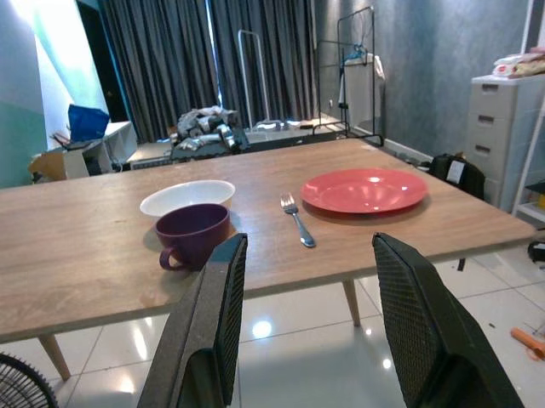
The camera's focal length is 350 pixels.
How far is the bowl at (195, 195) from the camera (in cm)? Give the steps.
Actual size ~ 17.0 cm
Edge pixels: (141, 203), (234, 191)
Apparent size = sqrt((234 - 141)**2 + (203 - 191)**2) = 94 px
Distance = focal length * actual size / apparent size = 350 * 17.0 / 94 = 63.3 cm
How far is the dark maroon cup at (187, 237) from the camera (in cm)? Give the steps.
Actual size ~ 8.3 cm
Edge pixels: (159, 239), (228, 235)
Apparent size = sqrt((228 - 159)**2 + (239 - 235)**2) = 69 px
Distance = focal length * actual size / apparent size = 350 * 8.3 / 69 = 42.1 cm
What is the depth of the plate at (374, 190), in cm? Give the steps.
Actual size ~ 21.4 cm
Edge pixels: (301, 190), (427, 190)
Apparent size = 427 - 301 = 126 px
Distance = focal length * actual size / apparent size = 350 * 21.4 / 126 = 59.4 cm
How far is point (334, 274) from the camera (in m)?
0.42
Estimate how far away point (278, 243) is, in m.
0.49
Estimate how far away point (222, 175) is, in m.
0.85
